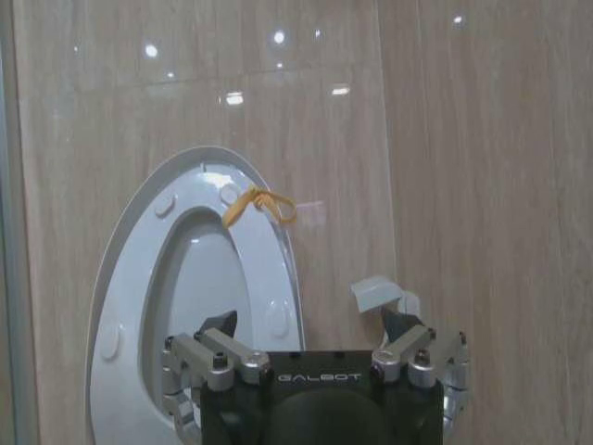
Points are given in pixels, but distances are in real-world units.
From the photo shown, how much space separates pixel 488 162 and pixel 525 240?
11.0 centimetres

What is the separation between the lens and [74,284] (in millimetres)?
884

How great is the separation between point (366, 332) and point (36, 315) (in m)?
0.966

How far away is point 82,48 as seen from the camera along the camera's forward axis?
88.9 cm

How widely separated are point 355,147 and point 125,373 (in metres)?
0.710

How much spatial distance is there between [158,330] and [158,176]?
0.782ft

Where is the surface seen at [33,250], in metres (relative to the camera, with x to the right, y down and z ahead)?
(-0.784, 0.050, 0.887)

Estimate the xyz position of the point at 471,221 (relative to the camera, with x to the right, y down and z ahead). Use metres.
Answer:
(0.294, -0.009, 0.520)

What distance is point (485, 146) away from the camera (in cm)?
47.2

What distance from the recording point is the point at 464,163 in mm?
530

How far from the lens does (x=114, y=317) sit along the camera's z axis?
55.6 centimetres

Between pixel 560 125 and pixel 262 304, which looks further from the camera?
pixel 262 304

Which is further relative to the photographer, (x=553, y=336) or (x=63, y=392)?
(x=63, y=392)

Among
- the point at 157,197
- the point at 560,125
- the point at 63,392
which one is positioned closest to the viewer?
the point at 560,125

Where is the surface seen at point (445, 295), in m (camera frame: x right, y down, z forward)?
(0.299, 0.103, 0.623)

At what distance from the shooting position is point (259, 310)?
0.540 metres

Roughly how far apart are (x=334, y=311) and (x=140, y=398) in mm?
537

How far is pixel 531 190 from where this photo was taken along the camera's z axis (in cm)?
38.9

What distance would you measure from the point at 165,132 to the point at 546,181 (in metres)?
0.887

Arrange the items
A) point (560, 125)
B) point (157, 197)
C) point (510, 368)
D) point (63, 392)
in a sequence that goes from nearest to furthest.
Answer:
1. point (560, 125)
2. point (510, 368)
3. point (157, 197)
4. point (63, 392)

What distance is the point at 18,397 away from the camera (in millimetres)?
862

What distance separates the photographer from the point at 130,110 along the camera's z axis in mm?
888
